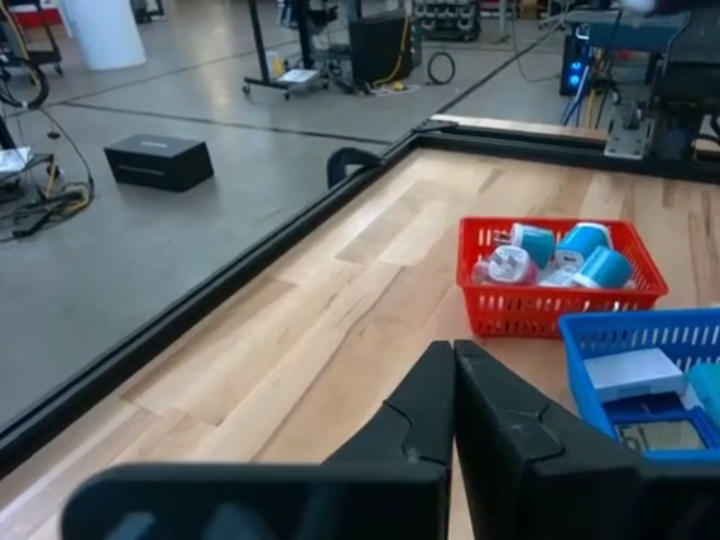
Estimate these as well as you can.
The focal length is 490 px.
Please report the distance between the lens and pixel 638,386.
28.7 centimetres
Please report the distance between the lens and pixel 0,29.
311.5 centimetres
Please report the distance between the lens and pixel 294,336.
41.2 centimetres
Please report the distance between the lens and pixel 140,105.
433.0 centimetres
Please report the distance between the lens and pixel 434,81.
432.9 centimetres
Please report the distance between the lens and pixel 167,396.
37.0 centimetres
